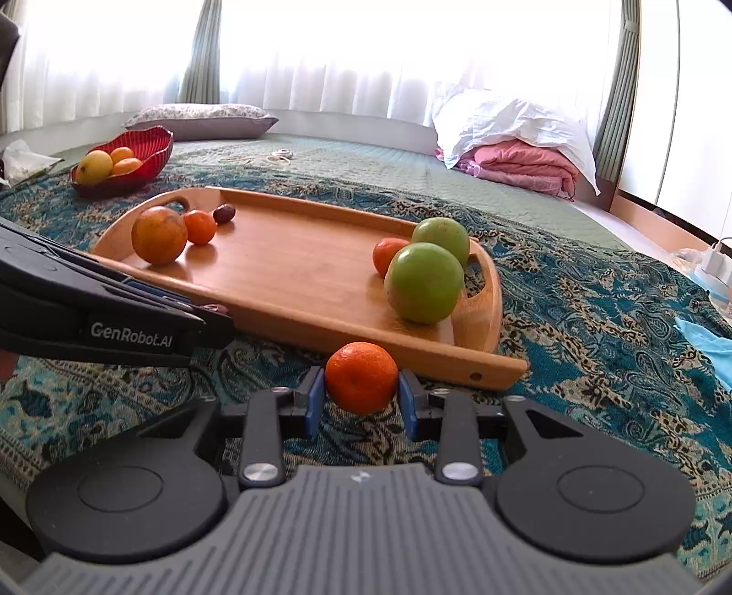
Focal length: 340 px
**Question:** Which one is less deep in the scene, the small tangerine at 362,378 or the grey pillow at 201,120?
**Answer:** The small tangerine is in front.

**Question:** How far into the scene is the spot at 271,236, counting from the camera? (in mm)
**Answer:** Depth: 348 mm.

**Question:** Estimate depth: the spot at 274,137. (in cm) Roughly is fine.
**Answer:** 142 cm or so.

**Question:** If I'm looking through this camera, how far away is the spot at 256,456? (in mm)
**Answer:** I'd say 63 mm.

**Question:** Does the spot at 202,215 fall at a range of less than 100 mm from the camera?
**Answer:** Nope.

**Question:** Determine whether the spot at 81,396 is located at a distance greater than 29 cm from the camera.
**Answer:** Nope.

